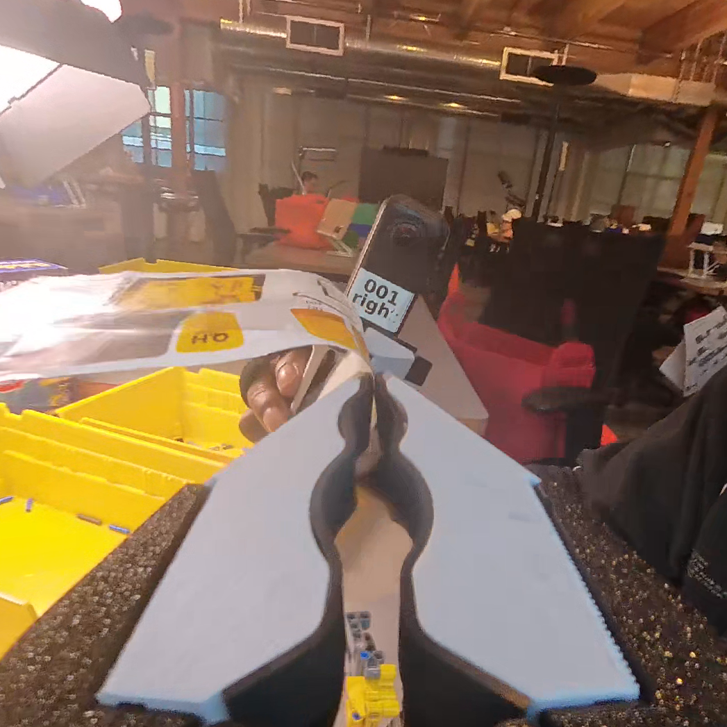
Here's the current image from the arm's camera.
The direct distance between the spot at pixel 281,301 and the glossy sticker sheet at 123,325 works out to 5.0 centimeters.
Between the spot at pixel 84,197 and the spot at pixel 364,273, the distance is 54.5 centimeters.
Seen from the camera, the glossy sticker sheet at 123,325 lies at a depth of 16.9 centimeters.
